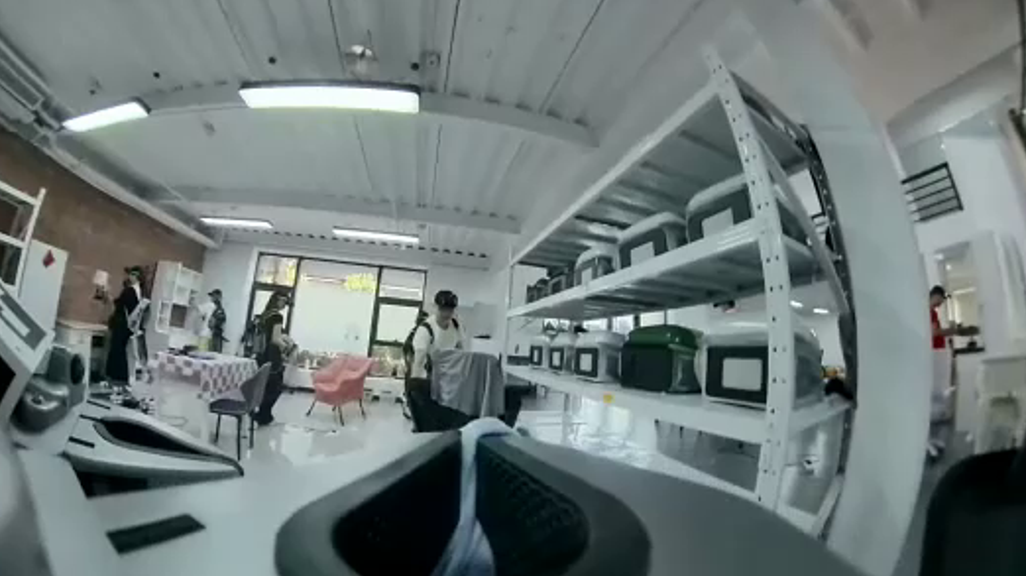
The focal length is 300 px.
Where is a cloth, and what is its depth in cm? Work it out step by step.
Location: (466, 382)
Edge pixels: (431, 383), (502, 383)
Apparent span = 502 - 431 = 71 px
Real span ≈ 28.2 cm
Depth = focal length × real span / apparent span = 300 × 28.2 / 71 = 119.2 cm
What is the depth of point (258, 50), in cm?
136.6
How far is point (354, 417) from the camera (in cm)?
359.7
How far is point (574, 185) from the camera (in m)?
2.431
